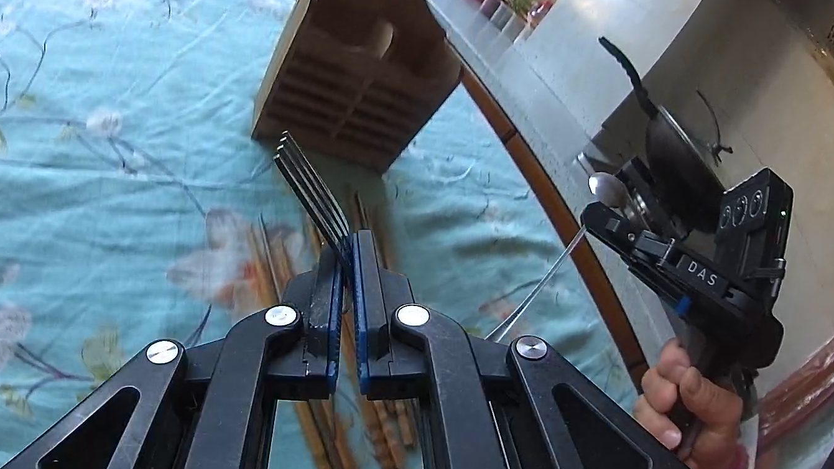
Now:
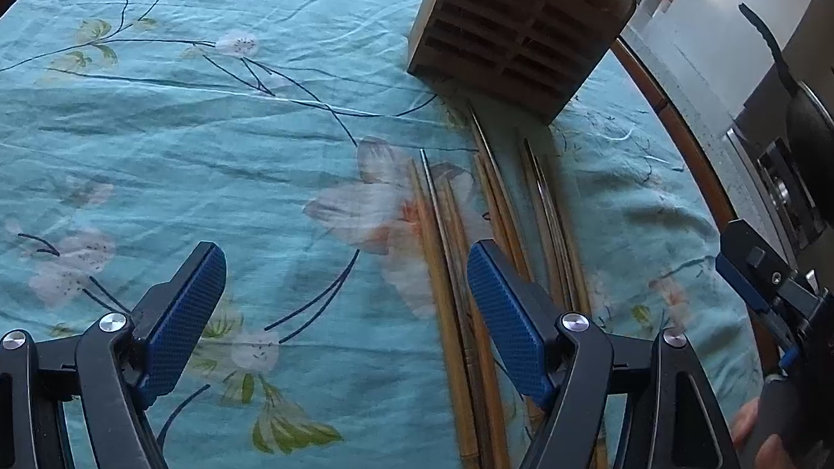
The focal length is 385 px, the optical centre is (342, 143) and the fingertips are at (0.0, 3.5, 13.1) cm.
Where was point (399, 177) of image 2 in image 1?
[240, 241]
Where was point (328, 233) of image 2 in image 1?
[186, 294]
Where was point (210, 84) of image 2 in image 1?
[84, 166]
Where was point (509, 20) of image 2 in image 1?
[340, 95]
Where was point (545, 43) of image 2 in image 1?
[373, 112]
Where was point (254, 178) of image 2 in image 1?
[126, 252]
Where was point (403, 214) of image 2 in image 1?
[244, 273]
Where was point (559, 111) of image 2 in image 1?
[391, 162]
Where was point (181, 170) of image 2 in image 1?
[70, 249]
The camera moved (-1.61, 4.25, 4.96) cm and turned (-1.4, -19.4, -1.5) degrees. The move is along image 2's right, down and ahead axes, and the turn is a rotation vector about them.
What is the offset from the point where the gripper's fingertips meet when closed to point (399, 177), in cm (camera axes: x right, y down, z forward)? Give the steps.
Same point in image 1: (240, 241)
Lens distortion: too large to triangulate
Depth ≈ 21.8 cm
Right of the camera = (x - centre x) × depth / focal length = (399 - 342) × 21.8 / 385 = 3.2 cm
Down from the camera = (y - centre y) × depth / focal length = (177 - 143) × 21.8 / 385 = 1.9 cm
Offset = (right, down, depth) - fingertips = (3.2, 1.9, 21.8) - (0.0, 3.5, 13.1) = (3.2, -1.6, 8.7) cm
Between the fingers? no
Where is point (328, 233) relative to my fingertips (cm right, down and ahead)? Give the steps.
Same point in image 1: (186, 294)
Lens distortion: too large to triangulate
Depth ≈ 18.1 cm
Right of the camera = (x - centre x) × depth / focal length = (328 - 342) × 18.1 / 385 = -0.7 cm
Down from the camera = (y - centre y) × depth / focal length = (233 - 143) × 18.1 / 385 = 4.2 cm
Offset = (right, down, depth) - fingertips = (-0.7, 4.2, 18.1) - (0.0, 3.5, 13.1) = (-0.7, 0.7, 5.0) cm
Between the fingers? no
